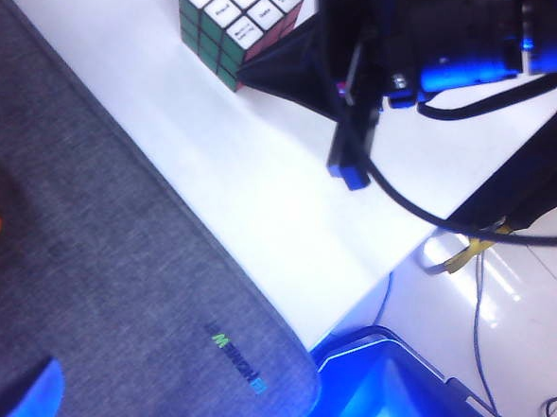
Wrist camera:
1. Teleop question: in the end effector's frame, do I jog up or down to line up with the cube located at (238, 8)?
up
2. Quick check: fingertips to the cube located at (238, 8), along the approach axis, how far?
0.224 m
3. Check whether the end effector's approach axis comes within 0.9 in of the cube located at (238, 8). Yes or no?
no
